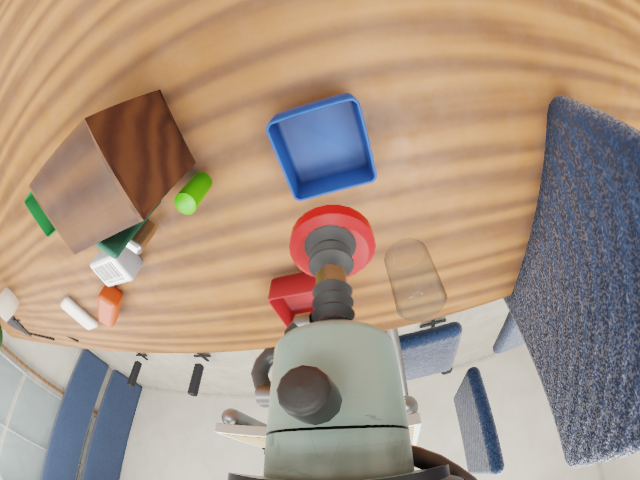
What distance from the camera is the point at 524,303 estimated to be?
15.92 inches

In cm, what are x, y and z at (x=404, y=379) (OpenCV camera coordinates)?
(32.8, 54.2, 88.6)

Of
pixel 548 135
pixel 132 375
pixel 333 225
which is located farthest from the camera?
pixel 132 375

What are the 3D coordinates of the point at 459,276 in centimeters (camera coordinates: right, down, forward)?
(24.6, 6.4, 41.6)

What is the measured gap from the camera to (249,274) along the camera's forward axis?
40.8 centimetres

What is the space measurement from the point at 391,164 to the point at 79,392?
4672mm

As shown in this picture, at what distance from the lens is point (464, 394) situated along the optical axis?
897 millimetres

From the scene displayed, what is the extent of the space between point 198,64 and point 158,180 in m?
0.13

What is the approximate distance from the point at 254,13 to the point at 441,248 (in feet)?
1.29

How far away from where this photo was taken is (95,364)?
268.4 centimetres

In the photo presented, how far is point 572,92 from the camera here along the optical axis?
201 mm

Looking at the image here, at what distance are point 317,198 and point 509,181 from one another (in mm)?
275

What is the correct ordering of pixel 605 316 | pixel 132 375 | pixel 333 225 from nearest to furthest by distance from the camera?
pixel 333 225 < pixel 605 316 < pixel 132 375

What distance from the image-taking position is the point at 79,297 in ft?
1.60

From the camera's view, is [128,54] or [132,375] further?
[132,375]

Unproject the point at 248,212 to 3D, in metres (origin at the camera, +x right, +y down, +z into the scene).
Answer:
(-0.094, -0.036, 0.336)

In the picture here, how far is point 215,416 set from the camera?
2.81m

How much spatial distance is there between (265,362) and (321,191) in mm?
212

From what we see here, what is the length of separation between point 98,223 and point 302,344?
0.818 feet

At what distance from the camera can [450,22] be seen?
18.3 centimetres

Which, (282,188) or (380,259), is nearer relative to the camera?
(282,188)

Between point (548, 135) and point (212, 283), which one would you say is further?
point (212, 283)

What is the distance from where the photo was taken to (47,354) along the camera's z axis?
200.9 centimetres
